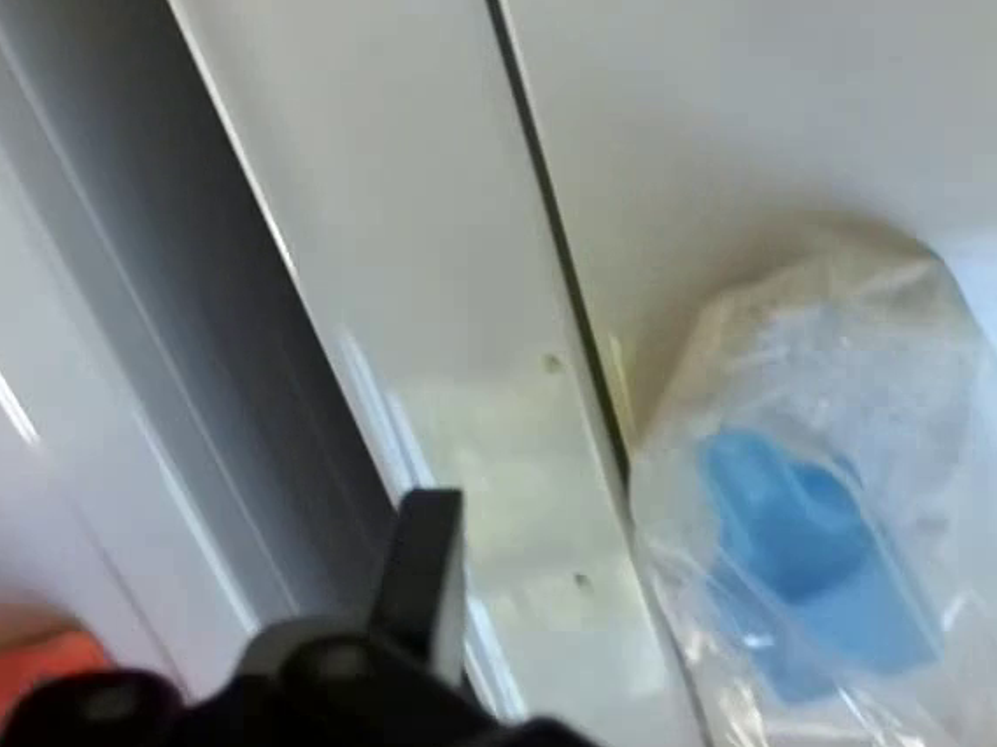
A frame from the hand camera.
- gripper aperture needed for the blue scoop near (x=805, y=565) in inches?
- Something like 2.3 inches.
